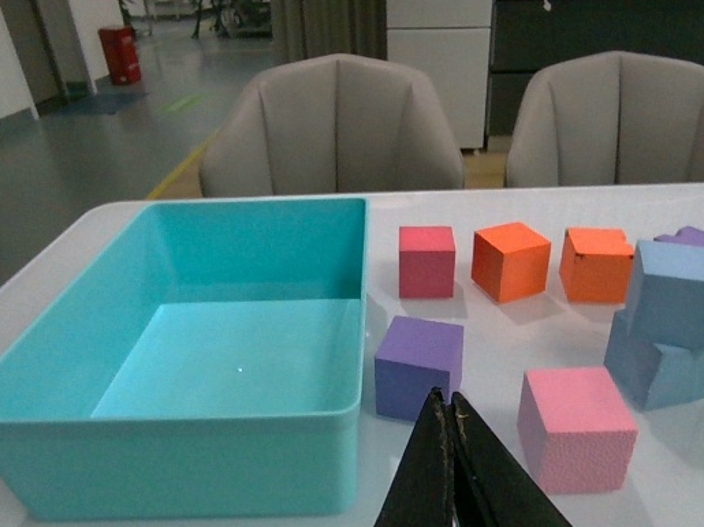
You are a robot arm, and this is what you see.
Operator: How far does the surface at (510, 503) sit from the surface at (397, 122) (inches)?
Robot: 38.7 in
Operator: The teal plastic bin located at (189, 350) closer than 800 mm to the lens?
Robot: yes
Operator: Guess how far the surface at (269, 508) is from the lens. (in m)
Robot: 0.357 m
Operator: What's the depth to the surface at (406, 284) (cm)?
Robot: 58.1 cm
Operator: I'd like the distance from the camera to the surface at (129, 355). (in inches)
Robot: 20.9 in
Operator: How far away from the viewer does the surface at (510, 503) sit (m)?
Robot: 0.069 m
